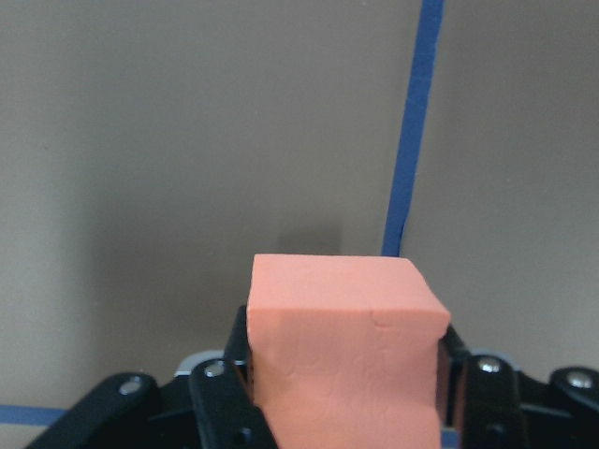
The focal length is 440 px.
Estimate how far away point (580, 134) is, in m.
0.195
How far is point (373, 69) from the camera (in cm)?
18.4
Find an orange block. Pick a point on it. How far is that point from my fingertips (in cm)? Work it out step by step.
Where the fingertips would meet: at (338, 329), depth ≈ 15.9 cm
Orange block: at (346, 329), depth ≈ 12.8 cm
Forward = object depth - fingertip depth = 12.8 - 15.9 = -3.1 cm
Right of the fingertips ≈ 0.0 cm
Down from the fingertips ≈ -0.7 cm
Distance = √(forward² + right² + down²) = √((-3.1)² + 0.0² + (-0.7)²) = 3.2 cm
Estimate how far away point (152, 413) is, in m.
0.101
